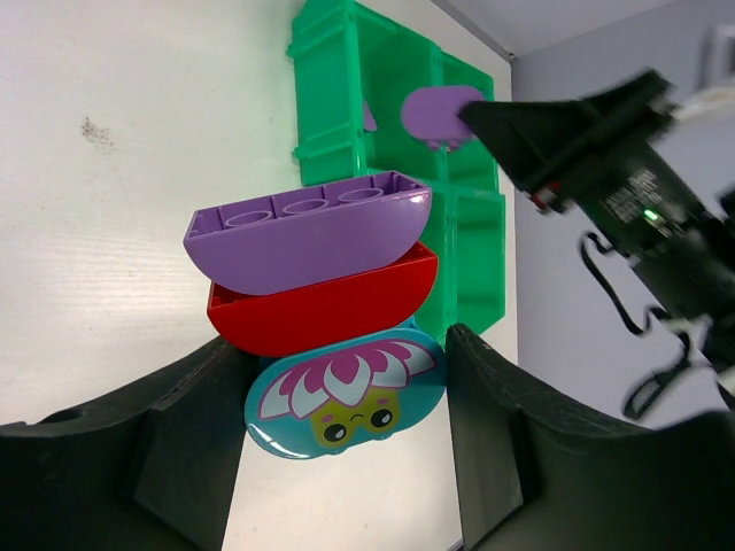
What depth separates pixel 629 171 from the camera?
269mm

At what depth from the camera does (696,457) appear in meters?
0.04

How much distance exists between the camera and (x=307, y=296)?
11.4 centimetres

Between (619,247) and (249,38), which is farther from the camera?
(249,38)

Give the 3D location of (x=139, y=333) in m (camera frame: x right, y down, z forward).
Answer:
(-0.147, 0.034, 0.295)

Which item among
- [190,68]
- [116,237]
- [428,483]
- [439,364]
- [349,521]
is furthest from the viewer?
[428,483]

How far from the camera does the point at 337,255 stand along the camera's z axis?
0.11 m

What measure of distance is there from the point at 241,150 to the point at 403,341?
10.90 inches

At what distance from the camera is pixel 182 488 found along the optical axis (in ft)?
0.30

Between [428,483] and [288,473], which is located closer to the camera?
[288,473]

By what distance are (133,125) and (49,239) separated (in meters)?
0.09

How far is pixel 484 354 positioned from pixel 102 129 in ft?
0.92

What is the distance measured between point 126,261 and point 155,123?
0.10 metres

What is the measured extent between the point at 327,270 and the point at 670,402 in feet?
2.36

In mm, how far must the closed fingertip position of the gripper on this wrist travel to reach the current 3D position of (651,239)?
221

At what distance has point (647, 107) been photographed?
0.827 ft

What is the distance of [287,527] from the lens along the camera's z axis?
38.0 centimetres

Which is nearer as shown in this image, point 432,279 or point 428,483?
point 432,279

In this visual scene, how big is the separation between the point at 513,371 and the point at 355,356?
0.146 ft

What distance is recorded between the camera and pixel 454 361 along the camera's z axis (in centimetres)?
12.6

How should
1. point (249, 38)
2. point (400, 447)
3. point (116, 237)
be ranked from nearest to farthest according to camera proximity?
point (116, 237)
point (249, 38)
point (400, 447)

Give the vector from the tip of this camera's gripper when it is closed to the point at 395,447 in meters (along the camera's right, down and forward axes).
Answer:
(0.042, 0.163, 0.341)

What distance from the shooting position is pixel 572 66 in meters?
0.71

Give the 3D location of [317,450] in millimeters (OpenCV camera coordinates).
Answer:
(-14, 51, 135)

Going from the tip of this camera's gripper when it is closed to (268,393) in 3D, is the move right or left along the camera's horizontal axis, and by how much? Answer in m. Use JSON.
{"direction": "left", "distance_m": 0.021}

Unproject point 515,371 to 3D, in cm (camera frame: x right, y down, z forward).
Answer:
(3.4, 2.0, 10.0)

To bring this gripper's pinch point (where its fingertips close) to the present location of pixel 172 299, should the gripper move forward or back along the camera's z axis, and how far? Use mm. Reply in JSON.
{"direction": "forward", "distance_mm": 162}
